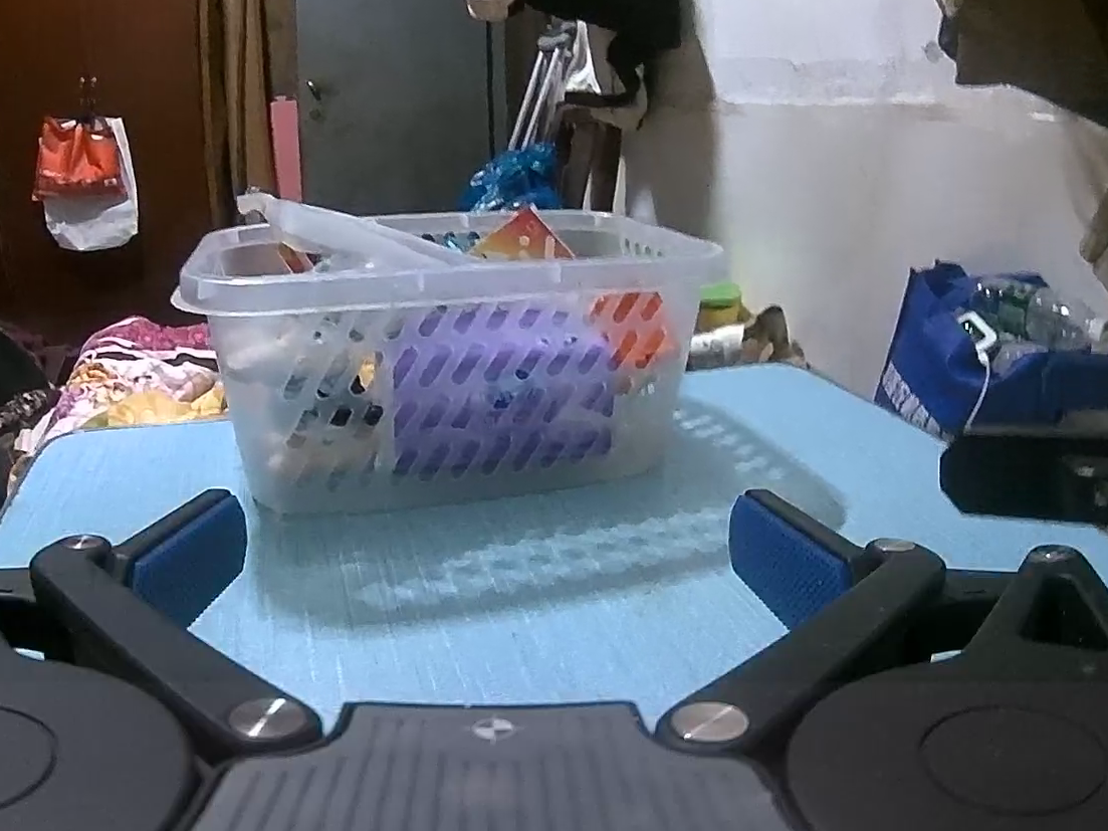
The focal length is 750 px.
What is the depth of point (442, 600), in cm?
30.8
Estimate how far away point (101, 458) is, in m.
0.426
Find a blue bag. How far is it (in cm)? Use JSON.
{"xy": [929, 382], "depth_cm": 74.4}
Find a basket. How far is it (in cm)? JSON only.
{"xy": [466, 382], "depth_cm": 36.6}
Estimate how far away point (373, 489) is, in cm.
37.5
